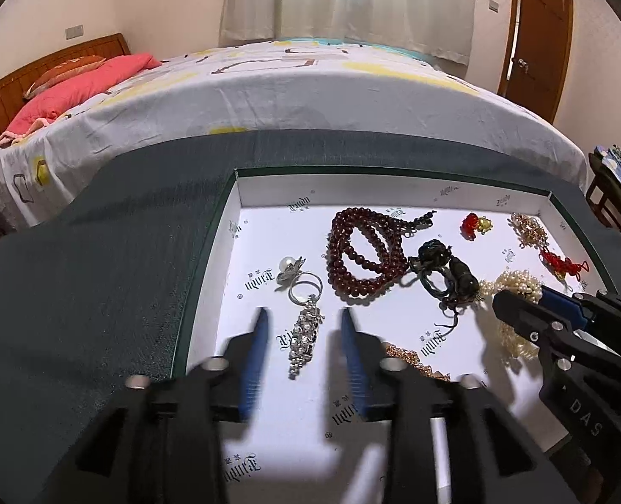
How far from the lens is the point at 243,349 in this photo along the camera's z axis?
88 mm

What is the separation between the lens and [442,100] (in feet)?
1.07

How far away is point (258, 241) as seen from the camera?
177mm

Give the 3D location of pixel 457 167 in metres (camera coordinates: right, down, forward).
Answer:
(0.193, -0.110, 0.290)

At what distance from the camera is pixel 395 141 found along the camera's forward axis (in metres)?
0.33

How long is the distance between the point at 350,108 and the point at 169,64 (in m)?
1.16

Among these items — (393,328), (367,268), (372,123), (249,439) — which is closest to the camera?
(249,439)

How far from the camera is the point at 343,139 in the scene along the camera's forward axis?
0.32 m

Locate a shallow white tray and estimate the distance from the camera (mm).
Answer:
(237,215), 191 mm

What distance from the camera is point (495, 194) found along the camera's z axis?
0.650 ft

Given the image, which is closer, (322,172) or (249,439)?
(249,439)

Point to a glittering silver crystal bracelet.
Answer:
(305,337)

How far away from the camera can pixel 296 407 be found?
107 mm

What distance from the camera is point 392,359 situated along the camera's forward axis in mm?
82

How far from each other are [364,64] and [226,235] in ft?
1.58

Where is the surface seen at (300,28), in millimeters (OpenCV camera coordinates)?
(-50, -1367, 1161)

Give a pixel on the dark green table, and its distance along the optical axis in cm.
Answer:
(94,274), 15.4 cm

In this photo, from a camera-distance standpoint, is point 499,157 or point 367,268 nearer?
point 367,268

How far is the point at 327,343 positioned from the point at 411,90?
0.39m

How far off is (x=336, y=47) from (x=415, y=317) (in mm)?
1345
